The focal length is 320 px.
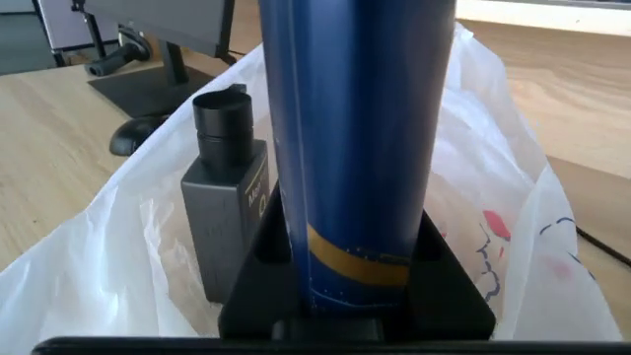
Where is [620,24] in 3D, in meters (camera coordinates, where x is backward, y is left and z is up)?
(-0.252, -0.243, 0.123)

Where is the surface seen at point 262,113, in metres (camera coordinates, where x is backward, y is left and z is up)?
(-0.240, 0.038, 0.049)

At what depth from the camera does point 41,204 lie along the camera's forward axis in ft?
1.00

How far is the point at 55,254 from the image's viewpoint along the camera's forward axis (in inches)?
5.14

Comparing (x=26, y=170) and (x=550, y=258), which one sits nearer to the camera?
(x=550, y=258)

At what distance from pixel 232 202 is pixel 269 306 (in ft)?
0.34

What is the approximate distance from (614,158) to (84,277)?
0.51 metres

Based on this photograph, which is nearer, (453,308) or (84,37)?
(453,308)

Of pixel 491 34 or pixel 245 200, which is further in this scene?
pixel 491 34

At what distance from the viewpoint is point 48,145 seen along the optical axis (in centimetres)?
40.5

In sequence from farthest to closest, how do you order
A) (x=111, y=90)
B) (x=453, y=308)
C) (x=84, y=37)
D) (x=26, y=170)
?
(x=84, y=37), (x=111, y=90), (x=26, y=170), (x=453, y=308)

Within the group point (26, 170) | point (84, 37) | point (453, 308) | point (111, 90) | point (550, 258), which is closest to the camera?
point (453, 308)

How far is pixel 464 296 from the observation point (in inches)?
2.77

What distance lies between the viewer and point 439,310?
6.7 cm

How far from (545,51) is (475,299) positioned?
412mm

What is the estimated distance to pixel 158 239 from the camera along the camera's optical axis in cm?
18.7

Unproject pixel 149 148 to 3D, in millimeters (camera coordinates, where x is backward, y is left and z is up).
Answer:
(-185, 94, 18)

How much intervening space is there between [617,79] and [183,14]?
0.50 meters

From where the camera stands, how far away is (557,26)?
0.897ft

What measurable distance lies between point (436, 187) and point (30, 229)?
345 millimetres

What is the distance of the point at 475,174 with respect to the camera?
8.46 inches

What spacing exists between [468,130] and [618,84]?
10.54 inches

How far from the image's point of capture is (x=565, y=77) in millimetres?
362
